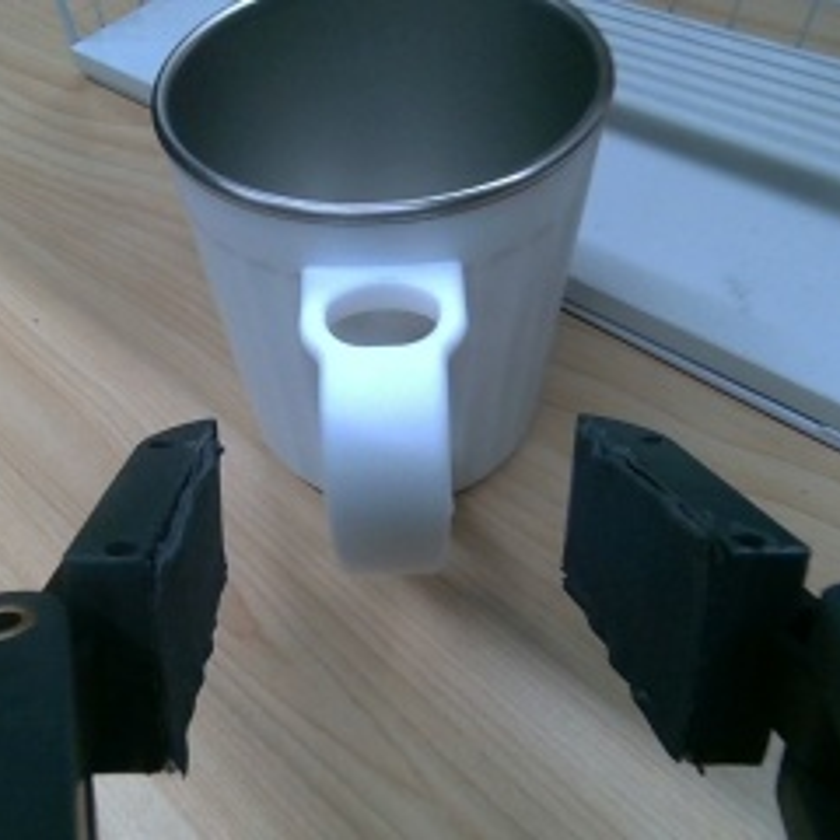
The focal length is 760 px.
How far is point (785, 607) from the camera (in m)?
0.071
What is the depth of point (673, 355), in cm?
21.8
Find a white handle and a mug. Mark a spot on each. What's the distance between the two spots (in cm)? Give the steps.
White handle: at (379, 313), depth ≈ 13.2 cm
Mug: at (344, 271), depth ≈ 12.7 cm
Gap across the image ≈ 0.9 cm
Depth gap = 13.2 − 12.7 = 0.5 cm
Distance = √(gap across the image² + depth gap²) = √(0.9² + 0.5²) = 1.0 cm
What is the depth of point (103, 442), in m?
0.225
